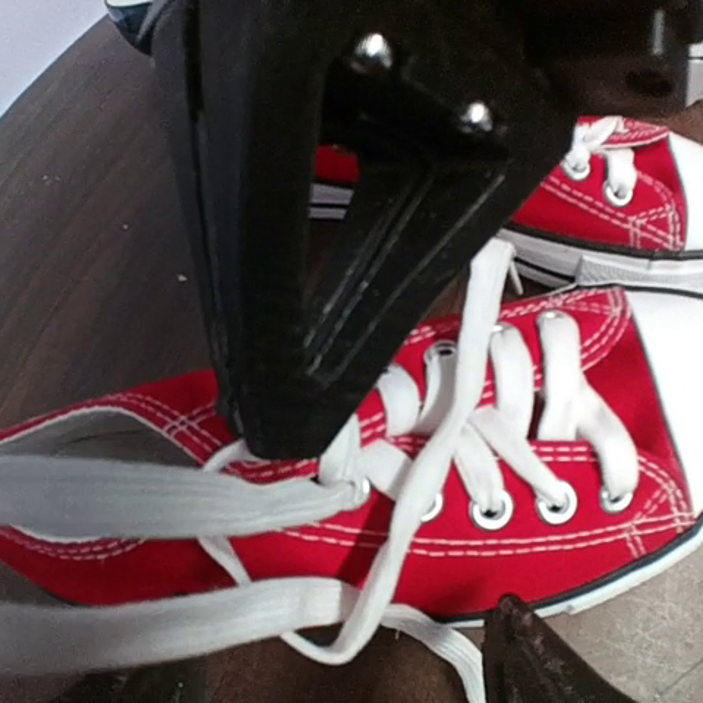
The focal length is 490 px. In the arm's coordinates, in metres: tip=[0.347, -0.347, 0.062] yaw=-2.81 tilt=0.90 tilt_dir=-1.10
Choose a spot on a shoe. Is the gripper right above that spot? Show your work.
Shoe: at (642, 205)
Where the gripper would land: (343, 621)
Offset right in the image ≈ 0.095 m
Offset up in the image ≈ 0.109 m
Image right, in the arm's axes = (cos(yaw), sin(yaw)) = (cos(-2.81), sin(-2.81)) = (-0.946, -0.326)
Image up, in the arm's axes = (-sin(yaw), cos(yaw)) = (0.326, -0.946)
Move = offset right × image right + offset up × image up = 0.095 × (-0.946, -0.326) + 0.109 × (0.326, -0.946) = (-0.054, -0.134) m
Target = tip + move = (0.347, -0.347) + (-0.054, -0.134) = (0.293, -0.481) m
Length of the move = √((-0.054)² + (-0.134)²) = 0.144 m
Lined up (within 0.02 m)? 0.144 ≥ 0.02, so no
